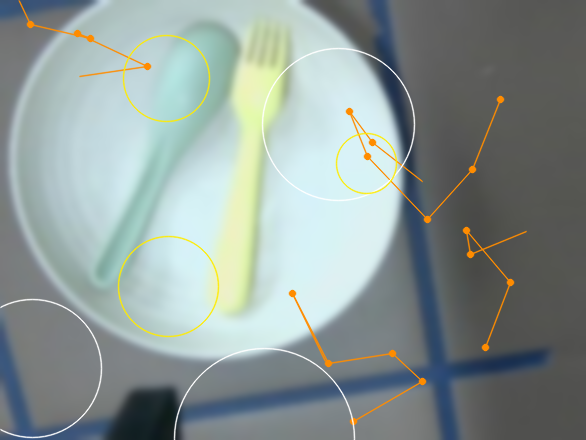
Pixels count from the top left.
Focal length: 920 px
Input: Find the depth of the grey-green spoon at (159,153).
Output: Approximately 49 cm.
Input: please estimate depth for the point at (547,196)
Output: I'd estimate 48 cm.
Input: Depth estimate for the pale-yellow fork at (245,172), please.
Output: The pale-yellow fork at (245,172) sits about 48 cm away.
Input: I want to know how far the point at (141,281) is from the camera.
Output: It's about 51 cm away.
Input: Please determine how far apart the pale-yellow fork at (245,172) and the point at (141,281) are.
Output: Roughly 9 cm.
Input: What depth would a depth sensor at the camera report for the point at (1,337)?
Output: About 54 cm.
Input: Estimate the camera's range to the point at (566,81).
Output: It's 47 cm away.
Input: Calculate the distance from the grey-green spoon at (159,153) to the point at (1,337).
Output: approx 15 cm
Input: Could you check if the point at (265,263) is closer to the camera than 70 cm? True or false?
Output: true
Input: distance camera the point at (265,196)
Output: It's roughly 50 cm from the lens.
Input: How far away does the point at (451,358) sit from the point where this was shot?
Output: The depth is 51 cm.
